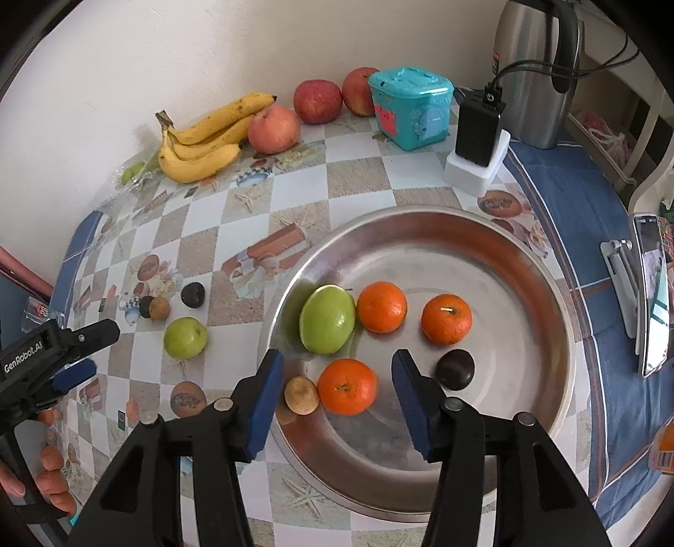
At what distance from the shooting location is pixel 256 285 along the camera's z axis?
23.8 centimetres

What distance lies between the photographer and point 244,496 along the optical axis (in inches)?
6.28

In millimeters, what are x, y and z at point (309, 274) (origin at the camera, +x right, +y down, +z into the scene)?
(-20, -12, 200)

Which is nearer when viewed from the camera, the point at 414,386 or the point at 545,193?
the point at 414,386

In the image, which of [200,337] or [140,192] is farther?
[140,192]

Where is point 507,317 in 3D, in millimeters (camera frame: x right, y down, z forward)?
(138, 23, 174)

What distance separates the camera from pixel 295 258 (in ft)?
0.785

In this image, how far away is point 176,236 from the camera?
0.296 meters

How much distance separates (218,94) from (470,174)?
0.429 metres

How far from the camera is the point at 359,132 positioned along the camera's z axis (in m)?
0.302

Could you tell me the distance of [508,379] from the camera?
15.7 cm

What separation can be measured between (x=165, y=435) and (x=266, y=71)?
48.0 cm

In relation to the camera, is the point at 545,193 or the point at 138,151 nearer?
the point at 545,193

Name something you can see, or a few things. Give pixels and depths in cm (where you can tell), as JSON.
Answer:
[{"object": "charger block", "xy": [478, 143], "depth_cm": 18.3}, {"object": "small brown fruit", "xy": [300, 394], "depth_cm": 16.2}, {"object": "stand", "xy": [621, 289]}, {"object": "loose green fruit", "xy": [185, 338], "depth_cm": 20.0}, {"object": "steel bowl", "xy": [497, 261], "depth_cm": 18.2}, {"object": "dark fruit", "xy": [455, 369], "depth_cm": 15.4}]

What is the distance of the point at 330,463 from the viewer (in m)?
0.150

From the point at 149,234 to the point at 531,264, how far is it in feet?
1.561

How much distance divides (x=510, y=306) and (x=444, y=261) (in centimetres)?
6.9

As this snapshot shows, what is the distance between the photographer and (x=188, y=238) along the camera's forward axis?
287 millimetres
